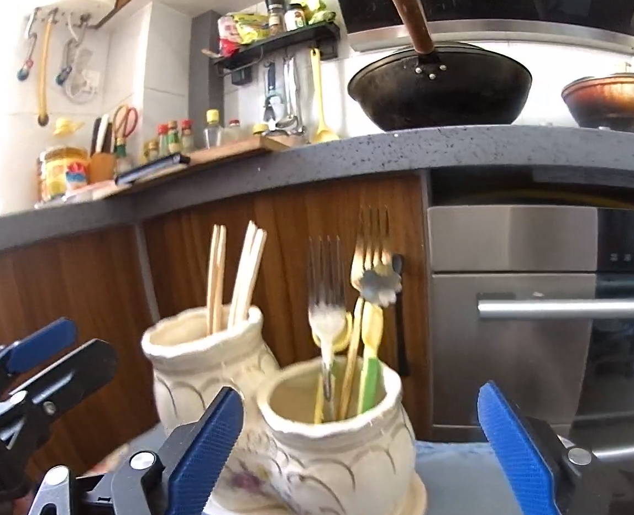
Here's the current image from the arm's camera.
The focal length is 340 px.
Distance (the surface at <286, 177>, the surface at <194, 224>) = 188 mm
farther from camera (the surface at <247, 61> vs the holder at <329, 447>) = the surface at <247, 61>
